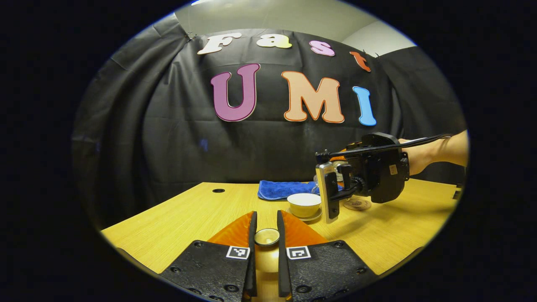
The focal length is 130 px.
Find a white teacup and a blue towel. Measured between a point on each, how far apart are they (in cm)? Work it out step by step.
White teacup: at (304, 201), depth ~ 27.4 cm
Blue towel: at (275, 191), depth ~ 42.3 cm
Offset in the image plane ~ 6.2 cm
Depth offset = 42.3 - 27.4 = 14.9 cm
Straight-line distance = sqrt(offset in the image plane**2 + depth offset**2) = sqrt(6.2**2 + 14.9**2) = 16.1 cm
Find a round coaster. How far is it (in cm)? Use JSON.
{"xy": [357, 204], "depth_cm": 29.8}
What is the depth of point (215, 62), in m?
0.560
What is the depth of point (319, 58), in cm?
58.3
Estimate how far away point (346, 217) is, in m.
0.251
